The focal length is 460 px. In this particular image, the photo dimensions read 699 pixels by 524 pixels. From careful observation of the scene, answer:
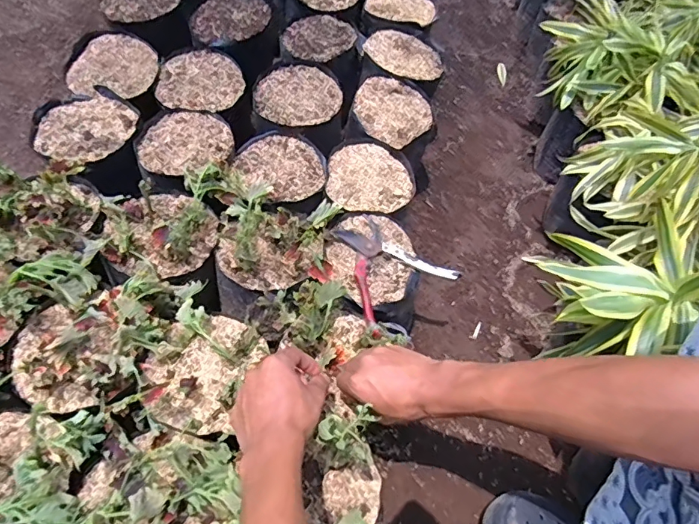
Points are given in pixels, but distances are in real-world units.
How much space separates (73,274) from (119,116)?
32.1 centimetres

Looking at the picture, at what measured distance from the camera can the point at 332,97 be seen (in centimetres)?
83.7

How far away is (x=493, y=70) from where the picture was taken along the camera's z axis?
119.6 centimetres

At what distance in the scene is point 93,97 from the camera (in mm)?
790

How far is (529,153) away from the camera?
3.385ft

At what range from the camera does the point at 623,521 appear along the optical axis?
477 millimetres

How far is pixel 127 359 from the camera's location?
536mm

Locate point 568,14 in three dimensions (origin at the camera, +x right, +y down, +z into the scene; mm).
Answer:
(498, -562, 1052)

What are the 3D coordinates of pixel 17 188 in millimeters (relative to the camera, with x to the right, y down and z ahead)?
(-464, -103, 649)

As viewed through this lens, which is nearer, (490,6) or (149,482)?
(149,482)

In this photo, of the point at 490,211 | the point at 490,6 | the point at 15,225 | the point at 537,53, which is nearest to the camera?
the point at 15,225

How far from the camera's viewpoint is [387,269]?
2.205ft

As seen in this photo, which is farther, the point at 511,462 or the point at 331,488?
the point at 511,462

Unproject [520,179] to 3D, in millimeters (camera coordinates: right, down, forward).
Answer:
(369, -179, 1004)

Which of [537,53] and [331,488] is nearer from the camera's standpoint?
[331,488]

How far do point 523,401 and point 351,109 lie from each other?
632 mm

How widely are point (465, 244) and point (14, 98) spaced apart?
980 millimetres

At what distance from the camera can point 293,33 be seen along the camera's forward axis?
936mm

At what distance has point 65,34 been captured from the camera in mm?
1069

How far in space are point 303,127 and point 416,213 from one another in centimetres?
28.5

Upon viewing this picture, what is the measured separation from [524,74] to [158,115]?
0.896 metres

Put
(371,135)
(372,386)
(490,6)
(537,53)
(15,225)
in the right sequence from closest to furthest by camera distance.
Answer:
(372,386) → (15,225) → (371,135) → (537,53) → (490,6)

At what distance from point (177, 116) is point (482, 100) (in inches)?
28.08
